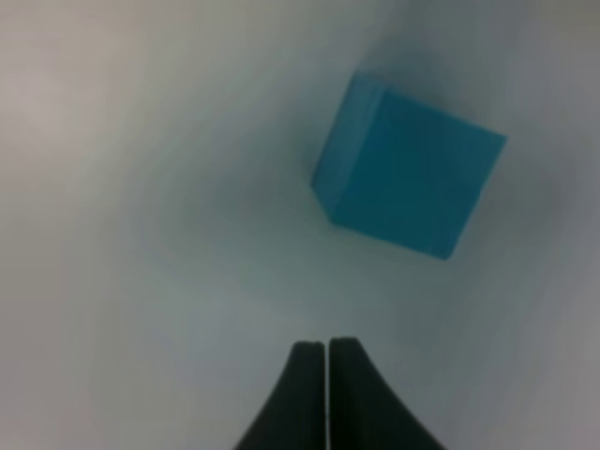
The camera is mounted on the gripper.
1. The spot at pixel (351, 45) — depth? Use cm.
19 cm.
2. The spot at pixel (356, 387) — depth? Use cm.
9 cm.
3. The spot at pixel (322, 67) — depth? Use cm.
19 cm.
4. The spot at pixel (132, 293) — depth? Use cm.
21 cm.
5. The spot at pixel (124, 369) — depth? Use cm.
22 cm.
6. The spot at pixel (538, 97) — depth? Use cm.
21 cm.
